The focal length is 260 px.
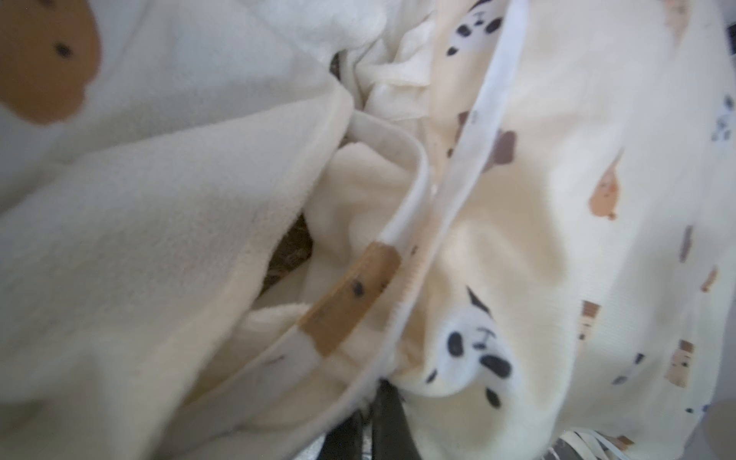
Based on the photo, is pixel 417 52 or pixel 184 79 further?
pixel 417 52

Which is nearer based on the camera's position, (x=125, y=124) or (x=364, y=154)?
(x=125, y=124)

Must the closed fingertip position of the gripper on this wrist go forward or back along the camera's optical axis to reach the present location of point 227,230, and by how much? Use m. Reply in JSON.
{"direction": "back", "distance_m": 0.017}

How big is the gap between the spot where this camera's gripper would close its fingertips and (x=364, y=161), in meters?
0.075

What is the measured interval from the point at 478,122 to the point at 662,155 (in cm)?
8.0

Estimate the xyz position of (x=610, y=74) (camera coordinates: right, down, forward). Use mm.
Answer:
(89, -52, 93)

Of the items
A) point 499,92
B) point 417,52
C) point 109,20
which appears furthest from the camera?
point 417,52

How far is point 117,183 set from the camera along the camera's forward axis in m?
0.063

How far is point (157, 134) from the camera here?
74mm

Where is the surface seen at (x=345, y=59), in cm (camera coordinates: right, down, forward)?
(-0.9, -7.2, 11.7)

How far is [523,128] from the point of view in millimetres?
89

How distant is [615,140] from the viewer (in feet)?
0.309

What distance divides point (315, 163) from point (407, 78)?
0.174ft

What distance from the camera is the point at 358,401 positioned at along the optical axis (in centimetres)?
7.2

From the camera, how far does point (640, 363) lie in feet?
0.448

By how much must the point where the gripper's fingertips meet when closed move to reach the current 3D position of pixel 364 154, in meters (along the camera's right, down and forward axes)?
(0.000, -0.077, 0.003)

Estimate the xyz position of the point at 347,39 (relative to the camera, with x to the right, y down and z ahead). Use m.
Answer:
(-0.008, -0.079, 0.114)

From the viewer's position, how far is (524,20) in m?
0.088

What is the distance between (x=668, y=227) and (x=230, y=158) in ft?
0.586

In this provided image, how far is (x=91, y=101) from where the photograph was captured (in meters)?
0.063

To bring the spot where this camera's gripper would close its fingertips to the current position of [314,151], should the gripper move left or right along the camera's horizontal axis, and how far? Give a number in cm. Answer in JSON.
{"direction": "left", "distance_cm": 1.8}

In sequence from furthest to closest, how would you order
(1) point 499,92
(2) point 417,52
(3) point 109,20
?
(2) point 417,52 > (1) point 499,92 > (3) point 109,20

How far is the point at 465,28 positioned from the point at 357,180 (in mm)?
73

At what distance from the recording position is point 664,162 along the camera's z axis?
102mm

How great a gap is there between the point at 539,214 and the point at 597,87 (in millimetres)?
50

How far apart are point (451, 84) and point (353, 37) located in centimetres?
5.0

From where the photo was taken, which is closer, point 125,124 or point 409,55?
point 125,124
